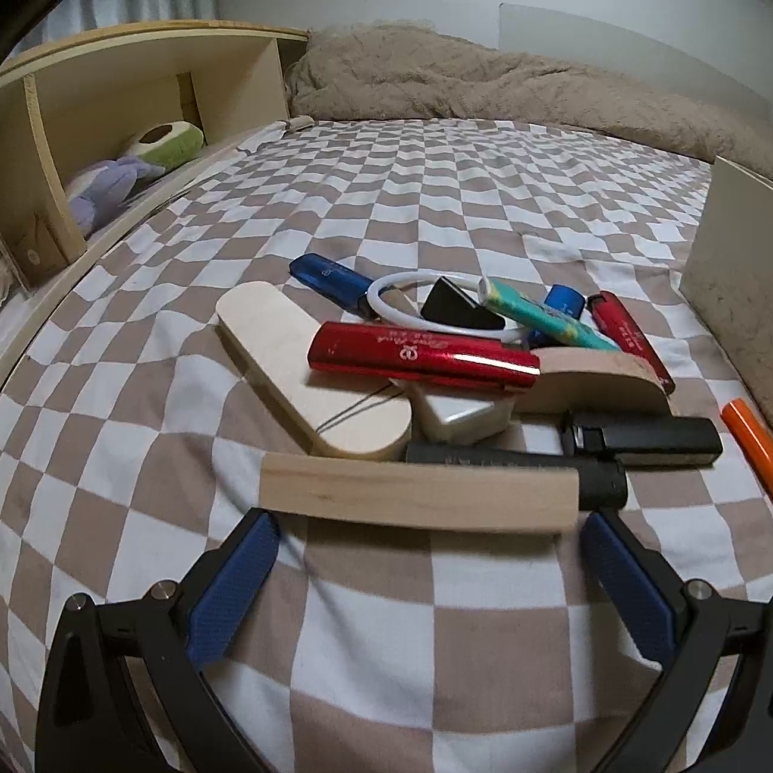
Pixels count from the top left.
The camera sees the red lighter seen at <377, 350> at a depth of 4.9 in.
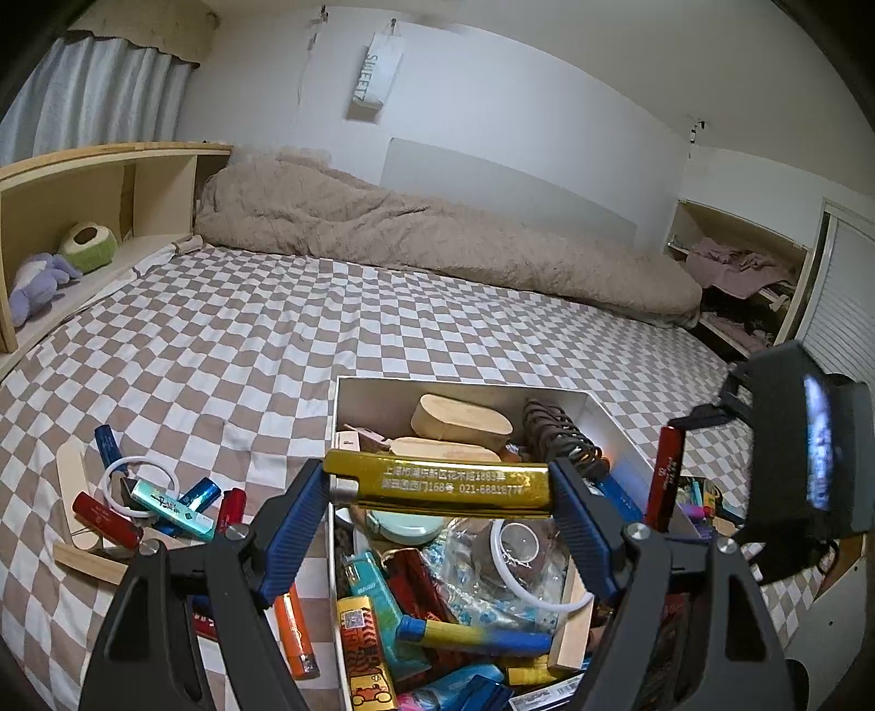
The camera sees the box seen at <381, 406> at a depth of 11.4 in.
